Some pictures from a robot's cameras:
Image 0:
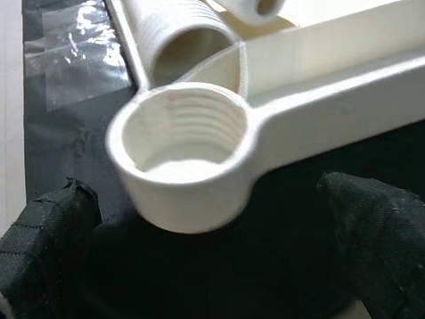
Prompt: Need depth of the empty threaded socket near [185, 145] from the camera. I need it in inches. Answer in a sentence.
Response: It's about 7.1 inches away.

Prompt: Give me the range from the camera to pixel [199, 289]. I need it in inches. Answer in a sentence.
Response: That's 7.7 inches.

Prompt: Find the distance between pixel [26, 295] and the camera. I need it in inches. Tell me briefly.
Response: 2.5 inches, roughly.

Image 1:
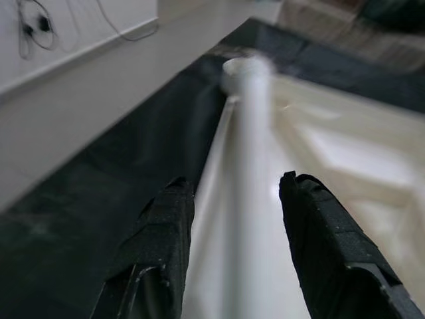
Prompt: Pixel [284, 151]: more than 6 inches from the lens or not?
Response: yep

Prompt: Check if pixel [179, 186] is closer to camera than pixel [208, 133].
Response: yep

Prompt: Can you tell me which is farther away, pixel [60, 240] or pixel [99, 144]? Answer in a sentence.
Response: That's pixel [99, 144].

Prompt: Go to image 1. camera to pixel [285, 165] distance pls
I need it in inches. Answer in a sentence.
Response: It's roughly 10.8 inches from the lens.

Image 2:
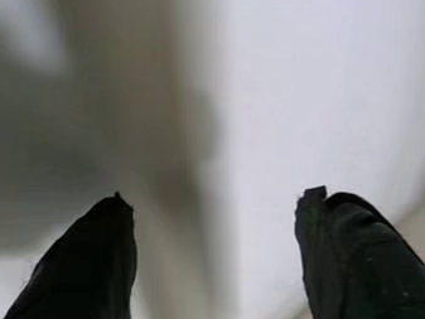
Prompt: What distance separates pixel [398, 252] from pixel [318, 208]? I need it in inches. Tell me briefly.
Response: Around 0.7 inches.

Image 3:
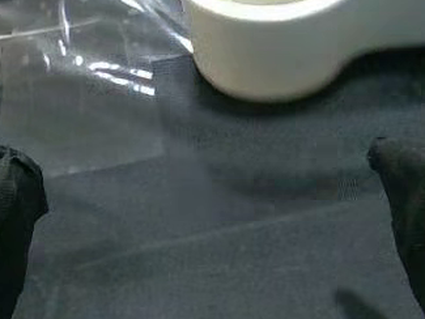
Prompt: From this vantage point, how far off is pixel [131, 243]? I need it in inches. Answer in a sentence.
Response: The camera is 5.8 inches from pixel [131, 243].

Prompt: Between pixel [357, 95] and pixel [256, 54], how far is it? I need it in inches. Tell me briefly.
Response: About 1.3 inches apart.

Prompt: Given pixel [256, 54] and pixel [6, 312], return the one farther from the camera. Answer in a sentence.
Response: Pixel [256, 54], it's more distant.

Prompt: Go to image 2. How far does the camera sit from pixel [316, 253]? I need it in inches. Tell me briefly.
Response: Somewhere near 3.5 inches.

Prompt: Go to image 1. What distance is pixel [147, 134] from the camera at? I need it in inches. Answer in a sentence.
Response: The camera is 11.5 inches from pixel [147, 134].

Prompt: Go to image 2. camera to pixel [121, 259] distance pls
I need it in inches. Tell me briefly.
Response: Depth: 3.2 inches.

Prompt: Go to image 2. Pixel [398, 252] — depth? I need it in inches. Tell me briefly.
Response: Approximately 3.0 inches.

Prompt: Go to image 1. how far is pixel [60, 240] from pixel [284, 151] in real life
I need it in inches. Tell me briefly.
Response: Best guess: 8.7 inches.

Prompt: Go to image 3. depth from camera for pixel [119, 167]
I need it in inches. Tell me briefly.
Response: About 6.4 inches from the camera.

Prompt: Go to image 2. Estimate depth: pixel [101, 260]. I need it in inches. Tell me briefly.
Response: Approximately 2.9 inches.

